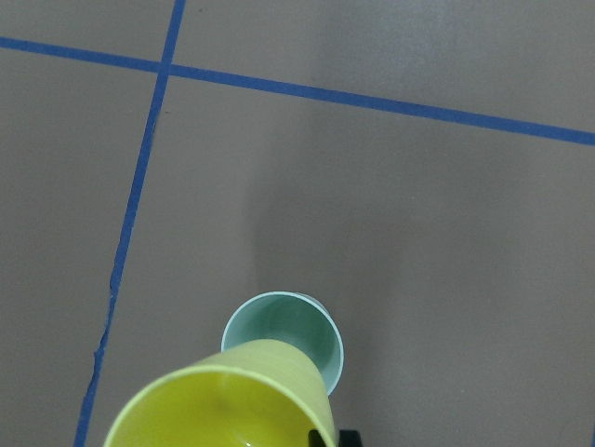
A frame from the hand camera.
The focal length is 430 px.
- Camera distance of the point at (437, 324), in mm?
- 341 mm
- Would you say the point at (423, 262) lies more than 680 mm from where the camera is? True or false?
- false
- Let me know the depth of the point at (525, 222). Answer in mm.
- 337 mm
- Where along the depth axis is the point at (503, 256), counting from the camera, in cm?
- 33.8 cm
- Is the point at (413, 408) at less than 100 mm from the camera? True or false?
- false
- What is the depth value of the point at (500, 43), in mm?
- 347 mm
